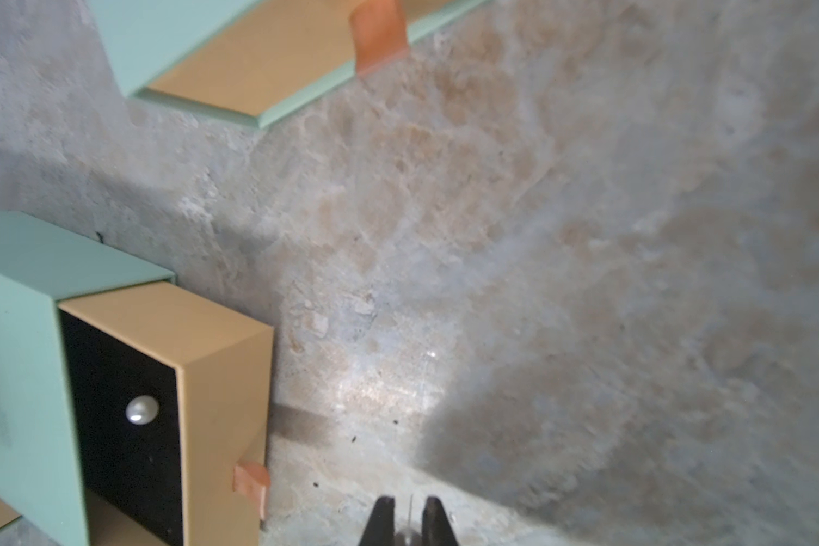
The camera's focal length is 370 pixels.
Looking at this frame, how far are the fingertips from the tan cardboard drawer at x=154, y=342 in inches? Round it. 3
